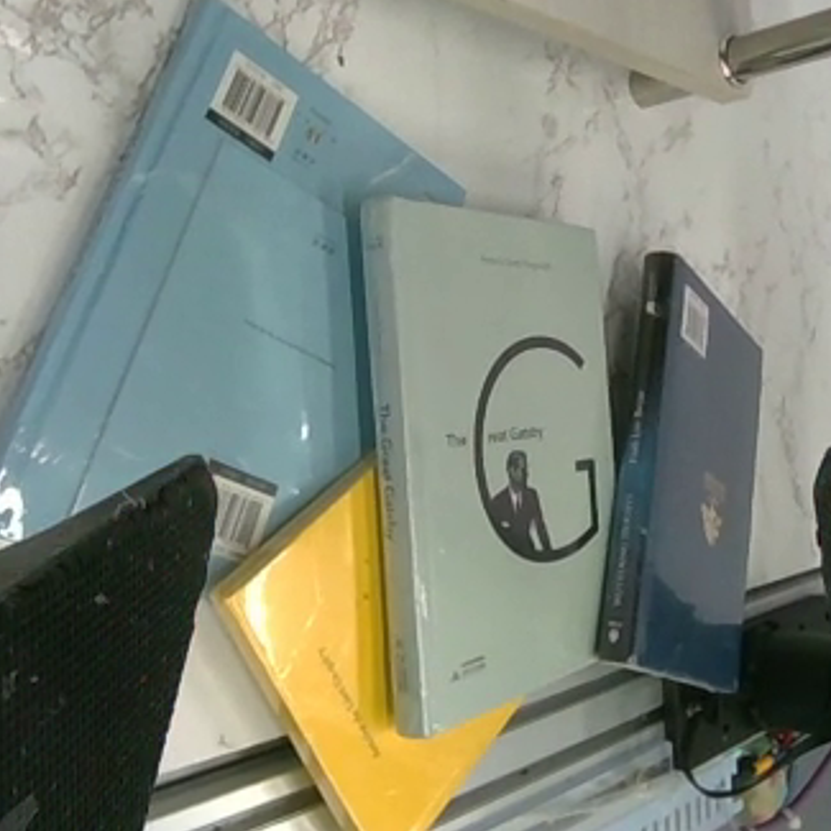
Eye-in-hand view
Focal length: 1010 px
From the camera's perspective, is 'to the right of the light blue book near (208, 318)' a wrong description of where the navy book near (678, 543) is? no
Seen through the front of a slide of this image, which side holds the navy book near (678, 543), left or right? right
Sliding the camera sideways to centre the light blue book near (208, 318), which way should it move, left or right? left
If the gripper ignored the item closer to the image's bottom edge, which of the navy book near (678, 543) or the light blue book near (208, 318) would it pick? the light blue book
